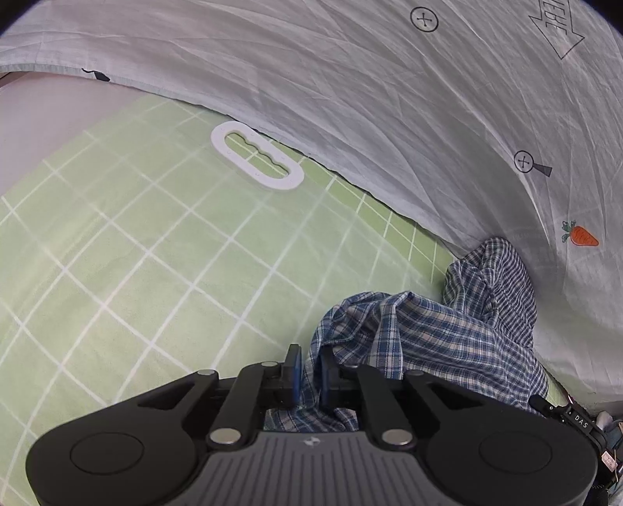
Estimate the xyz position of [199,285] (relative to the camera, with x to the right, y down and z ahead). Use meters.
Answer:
(-0.066, 0.004, 0.173)

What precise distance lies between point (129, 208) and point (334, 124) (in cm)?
21.3

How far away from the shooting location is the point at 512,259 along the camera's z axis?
1.054ft

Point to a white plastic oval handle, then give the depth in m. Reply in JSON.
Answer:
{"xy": [257, 155], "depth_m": 0.249}

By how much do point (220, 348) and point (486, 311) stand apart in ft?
0.87

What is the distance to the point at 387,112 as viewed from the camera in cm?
25.9

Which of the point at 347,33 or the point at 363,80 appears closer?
the point at 347,33

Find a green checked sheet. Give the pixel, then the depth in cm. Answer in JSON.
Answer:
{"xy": [136, 253], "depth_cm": 15.9}

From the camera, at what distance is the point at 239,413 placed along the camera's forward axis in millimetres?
68

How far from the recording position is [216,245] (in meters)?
0.19

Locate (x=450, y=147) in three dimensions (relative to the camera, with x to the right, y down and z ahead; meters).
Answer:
(0.159, -0.144, 0.270)

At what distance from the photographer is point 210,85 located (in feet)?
0.77

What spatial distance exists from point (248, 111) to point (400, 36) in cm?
17.2

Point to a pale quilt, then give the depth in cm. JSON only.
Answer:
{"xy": [351, 78], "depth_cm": 23.6}

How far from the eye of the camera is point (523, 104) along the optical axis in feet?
0.66

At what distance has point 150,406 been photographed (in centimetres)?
7.0

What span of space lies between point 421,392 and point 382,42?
0.951 ft

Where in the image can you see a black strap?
(576, 420)

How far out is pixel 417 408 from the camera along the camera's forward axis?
0.07 meters

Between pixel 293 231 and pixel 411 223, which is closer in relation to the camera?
pixel 293 231

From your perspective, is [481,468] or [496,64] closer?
[481,468]
